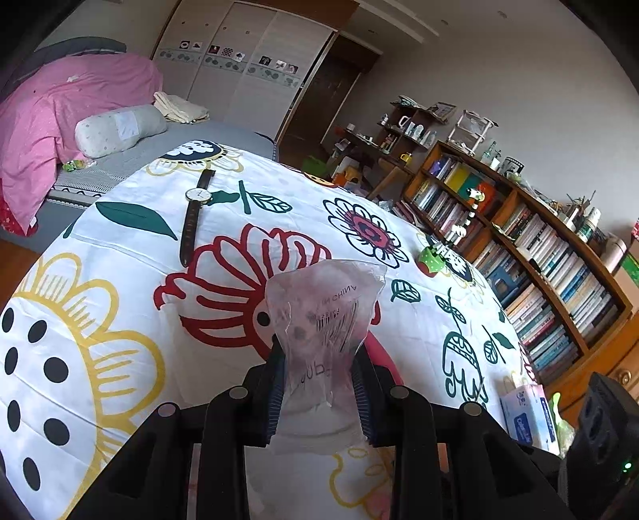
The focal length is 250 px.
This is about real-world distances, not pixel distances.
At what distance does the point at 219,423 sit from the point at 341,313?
0.074 meters

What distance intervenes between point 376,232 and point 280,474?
14.13 inches

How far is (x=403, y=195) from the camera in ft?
5.581

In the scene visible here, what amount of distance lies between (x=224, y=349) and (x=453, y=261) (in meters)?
0.506

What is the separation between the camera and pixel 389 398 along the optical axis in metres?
0.076

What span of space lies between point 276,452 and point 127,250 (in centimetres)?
18.6

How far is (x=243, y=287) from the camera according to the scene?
7.51 inches

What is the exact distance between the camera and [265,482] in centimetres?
10.0

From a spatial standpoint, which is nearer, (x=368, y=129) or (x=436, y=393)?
(x=436, y=393)

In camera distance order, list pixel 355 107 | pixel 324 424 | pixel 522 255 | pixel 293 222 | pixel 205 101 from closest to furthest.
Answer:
pixel 324 424 < pixel 293 222 < pixel 522 255 < pixel 205 101 < pixel 355 107

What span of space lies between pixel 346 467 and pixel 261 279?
160mm

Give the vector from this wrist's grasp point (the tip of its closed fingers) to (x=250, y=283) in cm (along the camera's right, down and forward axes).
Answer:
(-5.8, -3.3, 6.6)

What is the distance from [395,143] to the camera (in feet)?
6.516

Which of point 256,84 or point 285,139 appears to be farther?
point 285,139

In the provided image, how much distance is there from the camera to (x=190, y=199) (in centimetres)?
23.0

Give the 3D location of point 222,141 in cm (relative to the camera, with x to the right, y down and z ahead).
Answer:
(-66.3, -93.9, 136.6)

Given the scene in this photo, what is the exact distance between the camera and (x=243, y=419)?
6.8 centimetres

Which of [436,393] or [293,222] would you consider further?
[293,222]

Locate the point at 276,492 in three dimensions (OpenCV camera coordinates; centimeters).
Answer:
(-2.5, 11.7, 9.8)

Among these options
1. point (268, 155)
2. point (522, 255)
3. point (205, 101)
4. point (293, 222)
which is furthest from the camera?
point (205, 101)

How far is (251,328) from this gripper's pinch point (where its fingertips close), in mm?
63

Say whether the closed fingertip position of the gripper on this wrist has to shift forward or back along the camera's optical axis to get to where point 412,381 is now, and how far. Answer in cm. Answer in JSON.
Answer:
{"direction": "forward", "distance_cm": 7.1}

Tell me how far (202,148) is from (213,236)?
0.811 feet

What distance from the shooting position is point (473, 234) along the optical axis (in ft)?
3.768

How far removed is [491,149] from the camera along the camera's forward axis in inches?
45.71

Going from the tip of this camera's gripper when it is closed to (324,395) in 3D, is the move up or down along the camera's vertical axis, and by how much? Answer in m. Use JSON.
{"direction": "down", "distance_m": 0.020}

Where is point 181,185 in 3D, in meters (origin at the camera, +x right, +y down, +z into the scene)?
(-0.166, -0.114, 0.244)
